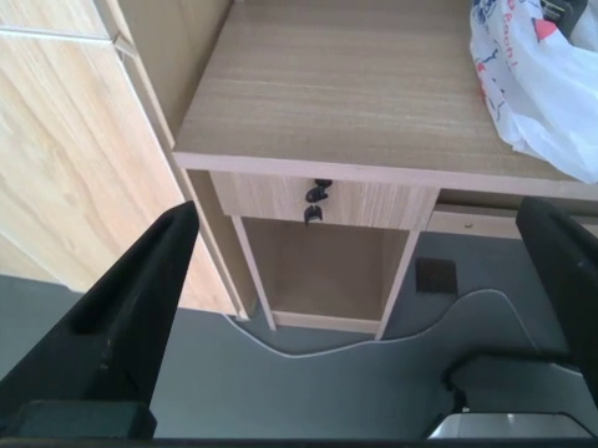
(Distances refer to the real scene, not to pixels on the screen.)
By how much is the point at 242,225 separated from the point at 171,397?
0.577m

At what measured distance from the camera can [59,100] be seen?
48.9 cm

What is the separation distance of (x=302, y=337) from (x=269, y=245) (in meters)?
0.316

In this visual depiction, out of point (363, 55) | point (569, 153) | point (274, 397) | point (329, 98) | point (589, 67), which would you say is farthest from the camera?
point (274, 397)

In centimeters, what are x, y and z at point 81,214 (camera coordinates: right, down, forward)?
(-36.7, -1.5, 71.0)

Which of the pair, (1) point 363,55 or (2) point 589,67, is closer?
(2) point 589,67

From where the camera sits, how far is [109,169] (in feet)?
1.925

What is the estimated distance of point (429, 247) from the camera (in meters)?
1.194

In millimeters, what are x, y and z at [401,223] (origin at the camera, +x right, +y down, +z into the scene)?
(139, 0, 557)

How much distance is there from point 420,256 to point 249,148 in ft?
2.741

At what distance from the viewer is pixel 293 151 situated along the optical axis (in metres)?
0.464

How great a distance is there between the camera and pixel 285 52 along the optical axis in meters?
0.567

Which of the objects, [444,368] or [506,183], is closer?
[506,183]

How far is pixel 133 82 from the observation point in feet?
1.485

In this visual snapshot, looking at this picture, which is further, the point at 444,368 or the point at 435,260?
the point at 435,260

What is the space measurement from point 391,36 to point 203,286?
1.978 ft

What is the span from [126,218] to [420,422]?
0.770 metres

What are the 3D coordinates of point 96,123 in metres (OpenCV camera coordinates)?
(-0.246, -0.121, 0.511)

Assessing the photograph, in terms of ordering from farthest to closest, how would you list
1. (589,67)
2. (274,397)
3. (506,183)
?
(274,397), (506,183), (589,67)

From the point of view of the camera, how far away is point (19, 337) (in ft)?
3.598

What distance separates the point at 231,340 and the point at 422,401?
0.492 metres

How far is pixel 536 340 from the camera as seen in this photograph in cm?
101.5

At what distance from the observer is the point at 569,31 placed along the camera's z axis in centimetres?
48.1
